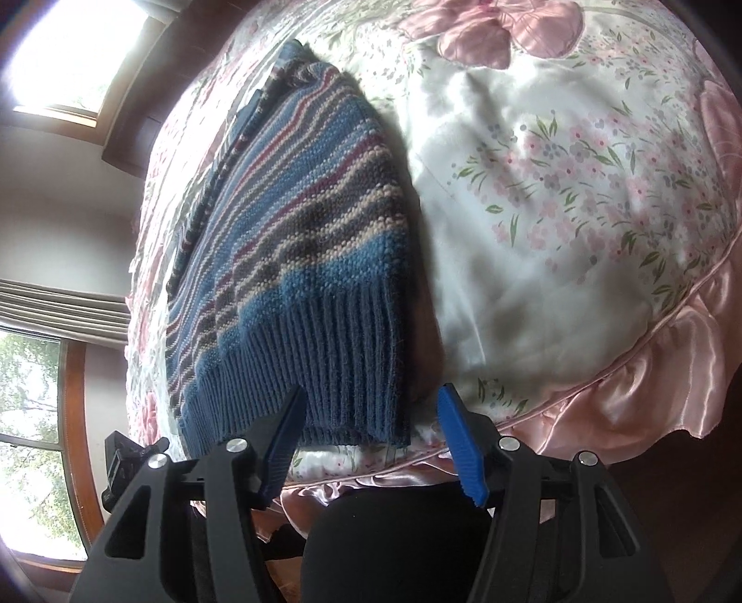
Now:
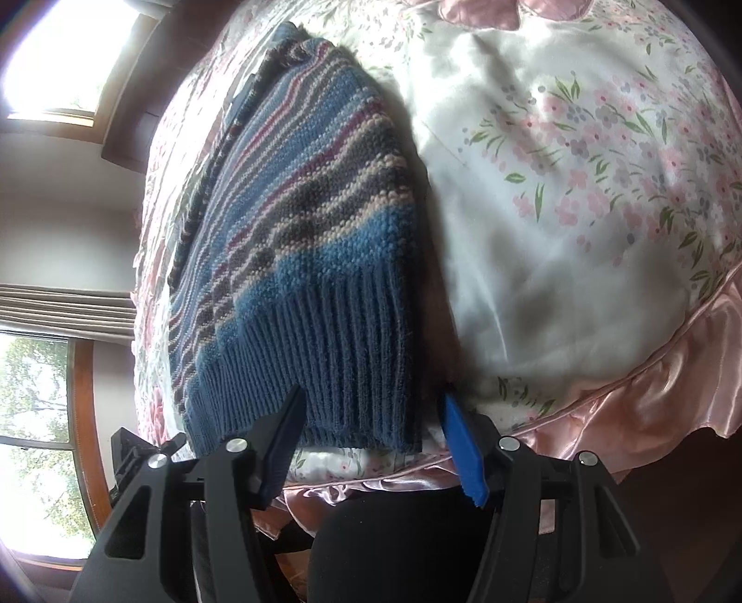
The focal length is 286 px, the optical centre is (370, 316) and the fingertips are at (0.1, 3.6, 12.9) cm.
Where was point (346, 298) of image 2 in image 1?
[345, 309]
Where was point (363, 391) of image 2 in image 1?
[359, 391]
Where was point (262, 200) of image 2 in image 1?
[268, 217]
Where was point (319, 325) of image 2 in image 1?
[320, 333]
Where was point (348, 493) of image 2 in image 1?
[342, 490]
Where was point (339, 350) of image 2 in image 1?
[338, 356]
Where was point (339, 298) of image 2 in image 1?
[339, 309]
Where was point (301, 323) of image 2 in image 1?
[303, 332]
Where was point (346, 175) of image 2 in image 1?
[348, 200]
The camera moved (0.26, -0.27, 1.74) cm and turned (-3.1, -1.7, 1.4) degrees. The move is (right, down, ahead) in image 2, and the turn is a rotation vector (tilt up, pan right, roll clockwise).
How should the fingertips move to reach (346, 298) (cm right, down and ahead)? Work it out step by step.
In image 1: (345, 309)
Lens distortion: small
Corrected for the turn = (345, 309) rotated by (3.1, 1.7, -1.4) degrees = (353, 294)
Shift in x = 353 - 346 = 7 px, too small to triangulate
Estimated depth ≈ 12.9 cm
Right of the camera = (x - centre x) · depth / focal length = (346 - 370) · 12.9 / 286 = -1.1 cm
Down from the camera = (y - centre y) · depth / focal length = (298 - 316) · 12.9 / 286 = -0.8 cm
From the fingertips = (right, down, depth) - fingertips = (-1.1, -0.8, 12.9) - (0.1, 3.6, 12.9) = (-1.2, -4.4, 0.0) cm
Is that point where the fingertips would close? no
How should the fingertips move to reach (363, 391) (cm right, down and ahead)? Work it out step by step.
In image 1: (359, 391)
Lens distortion: small
Corrected for the turn = (359, 391) rotated by (3.1, 1.7, -1.4) degrees = (369, 375)
Shift in y = 375 - 391 = -16 px
Pixels from centre = 375 - 316 = 59 px
Depth = (focal length · move down - pixels from centre · move ahead) / shift = (286 · (-0.27) - 59 · 1.74) / (-16) = (-77.22 - 102.66) / (-16) = -179.88 / (-16) = 11.2 cm
Right of the camera = (x - centre x) · depth / focal length = (363 - 370) · 11.2 / 286 = -0.3 cm
Down from the camera = (y - centre y) · depth / focal length = (391 - 316) · 11.2 / 286 = 2.9 cm
From the fingertips = (right, down, depth) - fingertips = (-0.3, 2.9, 11.2) - (0.1, 3.6, 12.9) = (-0.4, -0.7, -1.7) cm
Is that point where the fingertips would close? maybe
